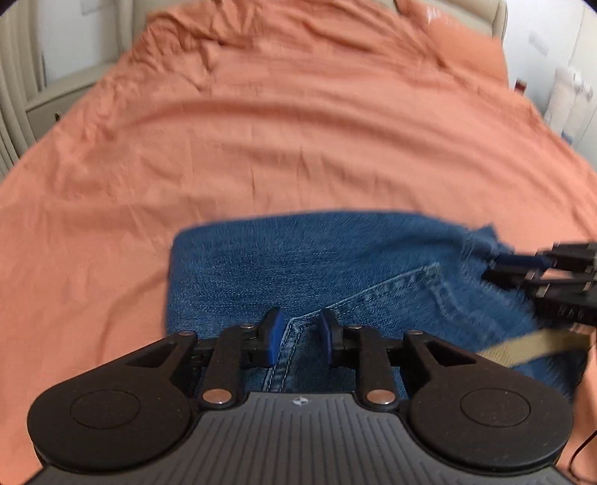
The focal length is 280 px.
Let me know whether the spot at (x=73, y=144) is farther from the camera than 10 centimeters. Yes
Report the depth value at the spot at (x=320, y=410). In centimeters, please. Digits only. 5.6
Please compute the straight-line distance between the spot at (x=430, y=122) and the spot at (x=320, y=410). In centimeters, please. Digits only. 49.8
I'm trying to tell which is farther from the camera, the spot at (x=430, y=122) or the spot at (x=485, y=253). spot at (x=430, y=122)
